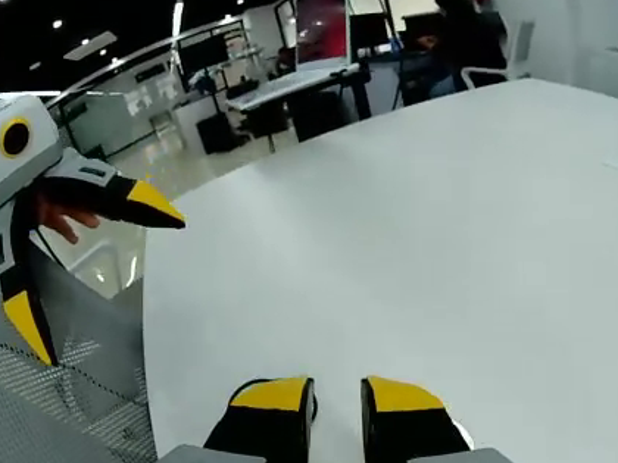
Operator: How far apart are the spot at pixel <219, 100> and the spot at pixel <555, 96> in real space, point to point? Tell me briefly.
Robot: About 322.3 centimeters, straight-line.
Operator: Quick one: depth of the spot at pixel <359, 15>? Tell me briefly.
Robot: I'd say 197.4 centimeters.
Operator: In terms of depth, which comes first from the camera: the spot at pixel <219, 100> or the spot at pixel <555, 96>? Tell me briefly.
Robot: The nearer one is the spot at pixel <555, 96>.
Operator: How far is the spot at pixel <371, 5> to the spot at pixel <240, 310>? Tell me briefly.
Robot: Approximately 386.5 centimeters.
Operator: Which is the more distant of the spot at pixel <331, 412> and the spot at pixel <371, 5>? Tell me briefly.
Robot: My answer is the spot at pixel <371, 5>.
